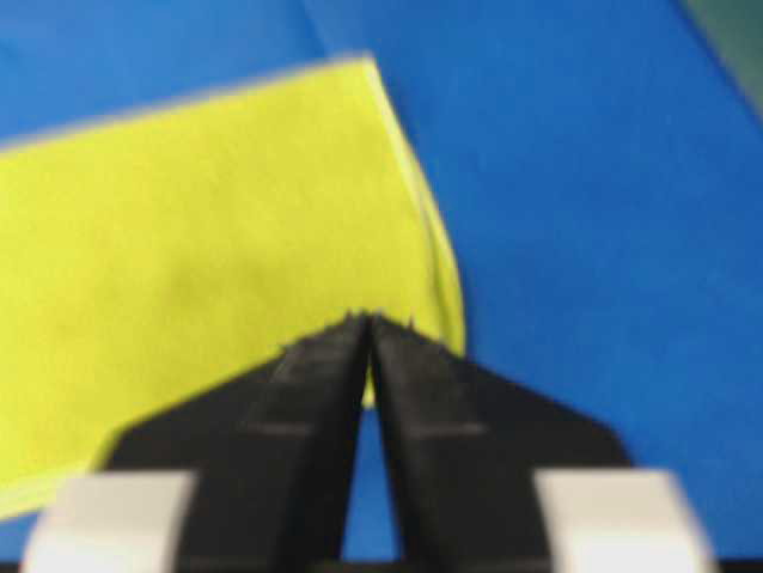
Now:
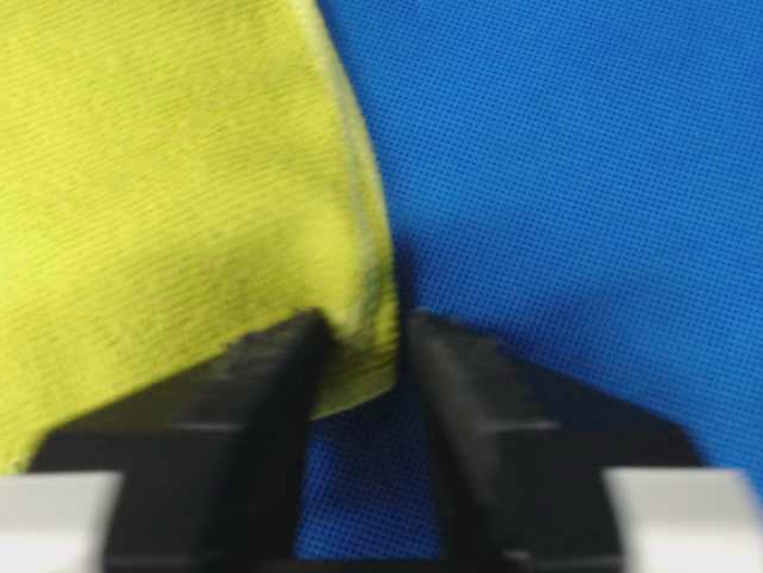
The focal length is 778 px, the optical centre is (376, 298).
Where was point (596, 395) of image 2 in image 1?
on the gripper
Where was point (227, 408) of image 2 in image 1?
on the gripper
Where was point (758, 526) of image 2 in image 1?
on the gripper
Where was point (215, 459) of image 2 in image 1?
on the gripper
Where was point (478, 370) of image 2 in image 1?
on the gripper
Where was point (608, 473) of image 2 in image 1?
on the gripper
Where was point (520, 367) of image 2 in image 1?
on the gripper
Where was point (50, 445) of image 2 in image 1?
on the gripper
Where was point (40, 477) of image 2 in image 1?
on the gripper
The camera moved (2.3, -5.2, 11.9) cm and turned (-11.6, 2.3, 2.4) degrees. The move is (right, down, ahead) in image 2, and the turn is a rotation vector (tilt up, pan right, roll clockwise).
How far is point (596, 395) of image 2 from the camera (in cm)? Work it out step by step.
Match in image 1: it moves with the camera, so can't triangulate
Estimated depth ≈ 10.1 cm
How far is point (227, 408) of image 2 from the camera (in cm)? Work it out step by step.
Match in image 1: it moves with the camera, so can't triangulate
Estimated depth ≈ 9.9 cm
